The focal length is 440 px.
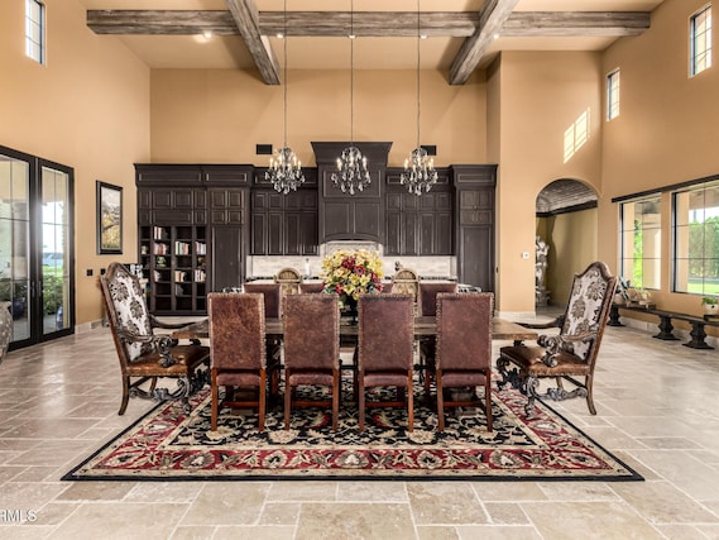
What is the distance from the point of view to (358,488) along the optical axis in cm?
239

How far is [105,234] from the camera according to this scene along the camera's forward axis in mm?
7967

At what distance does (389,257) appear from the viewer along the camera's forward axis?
374 inches

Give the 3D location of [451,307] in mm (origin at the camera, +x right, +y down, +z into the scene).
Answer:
(650, 268, 3122)

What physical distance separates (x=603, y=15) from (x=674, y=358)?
227 inches

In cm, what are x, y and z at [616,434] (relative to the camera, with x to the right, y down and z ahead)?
(181, 116, 314)

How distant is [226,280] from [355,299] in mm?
6205

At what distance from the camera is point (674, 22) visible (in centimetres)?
695

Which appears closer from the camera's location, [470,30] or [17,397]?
[17,397]

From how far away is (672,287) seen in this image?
23.2 feet

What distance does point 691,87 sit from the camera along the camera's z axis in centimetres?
653

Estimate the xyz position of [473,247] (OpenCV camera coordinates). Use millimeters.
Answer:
(2401, -481, 9368)

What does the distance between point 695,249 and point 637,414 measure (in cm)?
445

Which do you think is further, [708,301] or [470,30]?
[470,30]

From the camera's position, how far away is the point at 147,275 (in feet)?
30.8

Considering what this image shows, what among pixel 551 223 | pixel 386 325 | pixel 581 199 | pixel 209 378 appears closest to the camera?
pixel 386 325

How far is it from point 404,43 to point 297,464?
8.20m

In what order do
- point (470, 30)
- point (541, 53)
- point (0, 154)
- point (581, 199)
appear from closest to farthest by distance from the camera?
point (0, 154)
point (470, 30)
point (541, 53)
point (581, 199)

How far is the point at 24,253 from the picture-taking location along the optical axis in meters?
5.92

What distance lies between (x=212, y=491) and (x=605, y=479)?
7.15 ft

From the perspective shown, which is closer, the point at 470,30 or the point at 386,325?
the point at 386,325

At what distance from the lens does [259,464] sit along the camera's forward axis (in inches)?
105

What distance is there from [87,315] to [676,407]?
817 centimetres
